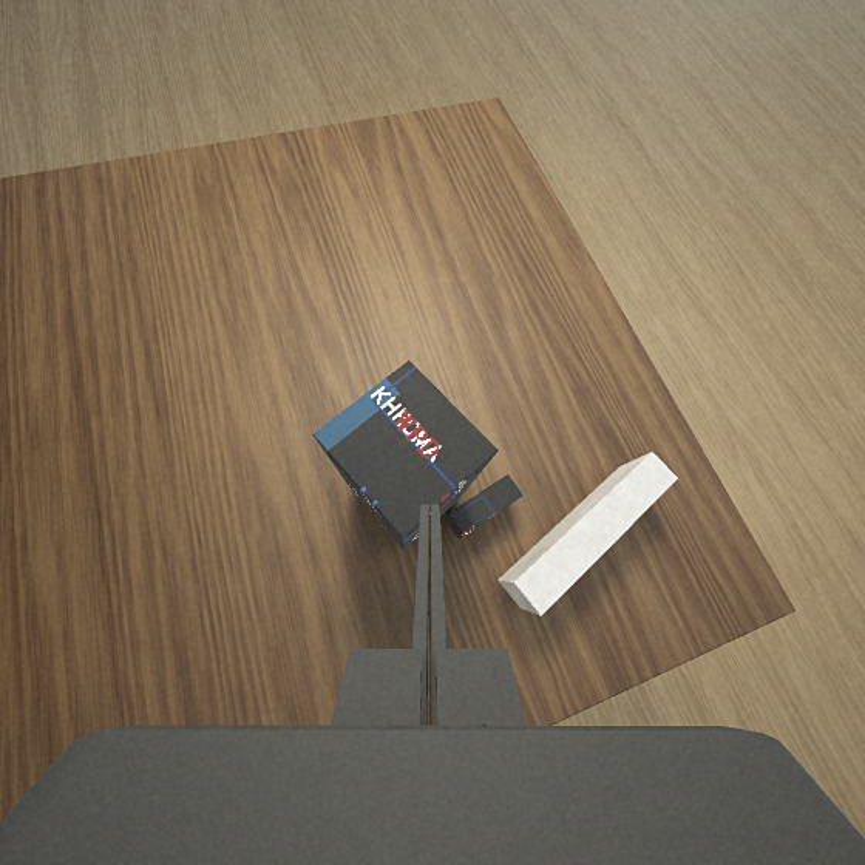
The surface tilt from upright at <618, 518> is 90°.
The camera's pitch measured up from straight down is 19°.
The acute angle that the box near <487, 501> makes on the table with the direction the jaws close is 33°.
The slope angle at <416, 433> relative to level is 0°.
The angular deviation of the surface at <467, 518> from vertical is 90°.
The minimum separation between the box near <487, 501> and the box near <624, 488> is 5.1 cm.
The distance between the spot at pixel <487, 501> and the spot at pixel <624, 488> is 13.8 cm.
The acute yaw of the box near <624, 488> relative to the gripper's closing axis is 40°.
